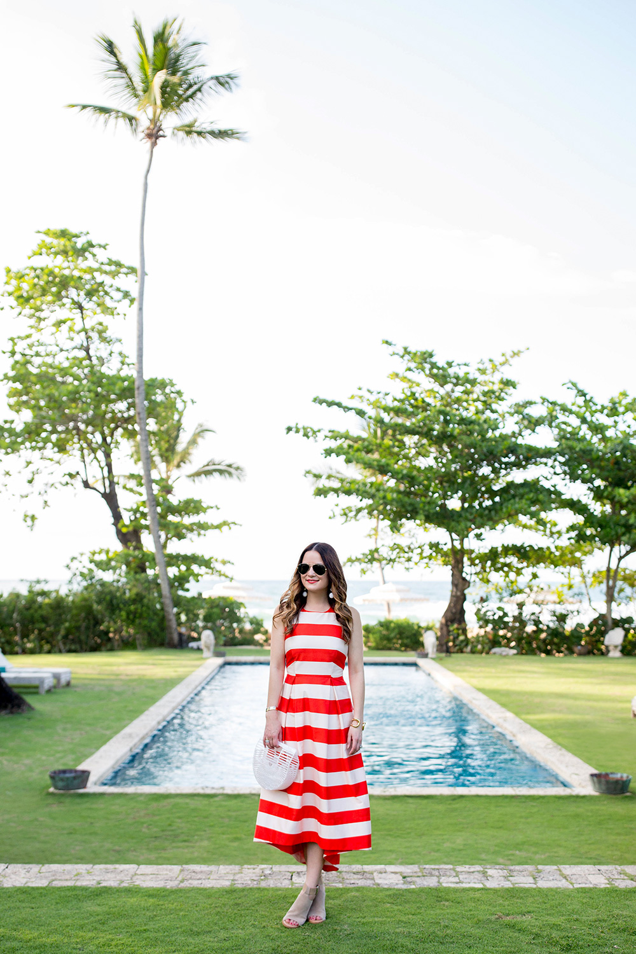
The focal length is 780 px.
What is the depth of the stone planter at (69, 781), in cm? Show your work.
Edges: (49, 776), (89, 776)
Actual span ~ 30.6 cm
Span in the image = 89 - 49 = 40 px
Depth = focal length * actual span / span in the image = 780 * 30.6 / 40 = 596.7 cm
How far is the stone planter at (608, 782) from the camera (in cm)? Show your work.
Edges: (590, 778), (631, 780)
Actual span ~ 31.0 cm
Span in the image = sqrt((631 - 590)**2 + (780 - 778)**2) = 41 px
Depth = focal length * actual span / span in the image = 780 * 31.0 / 41 = 589.8 cm
